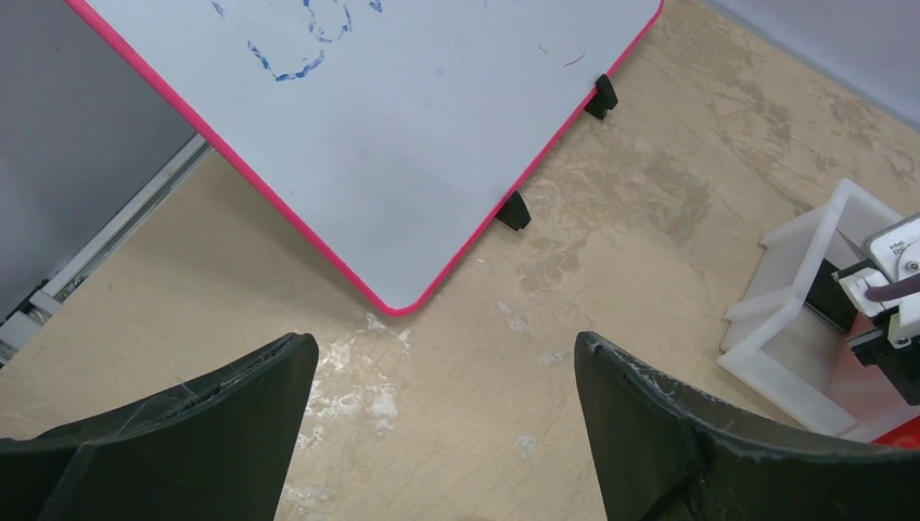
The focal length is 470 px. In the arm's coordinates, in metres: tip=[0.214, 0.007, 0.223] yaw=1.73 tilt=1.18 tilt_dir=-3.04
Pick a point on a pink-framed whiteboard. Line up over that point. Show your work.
Pink-framed whiteboard: pixel (412, 107)
Spot straight below the gripper: (408, 394)
Error right in the picture ≈ -0.011 m
Error up in the picture ≈ 0.174 m
Picture right, in the arm's axes = (cos(yaw), sin(yaw)) = (cos(1.73), sin(1.73)) = (-0.159, 0.987)
Picture up, in the arm's axes = (-sin(yaw), cos(yaw)) = (-0.987, -0.159)
Move = error right × picture right + error up × picture up = -0.011 × (-0.159, 0.987) + 0.174 × (-0.987, -0.159) = (-0.170, -0.039) m
New position = tip + move = (0.214, 0.007) + (-0.170, -0.039) = (0.044, -0.032) m
Length of the move = √((-0.170)² + (-0.039)²) = 0.174 m
Already lined up (within 0.02 m)? 0.174 ≥ 0.02, so no
